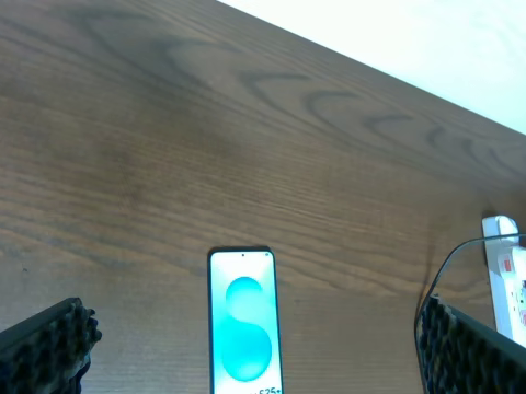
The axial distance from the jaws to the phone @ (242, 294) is 21.6 centimeters.
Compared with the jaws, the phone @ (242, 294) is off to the left.
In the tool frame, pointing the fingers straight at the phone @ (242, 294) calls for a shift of 1.9 centimeters left and 18.1 centimeters down.
